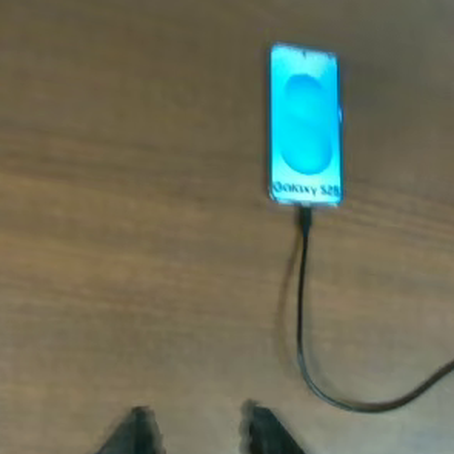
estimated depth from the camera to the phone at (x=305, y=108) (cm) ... 45.4
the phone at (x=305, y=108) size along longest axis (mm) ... 146
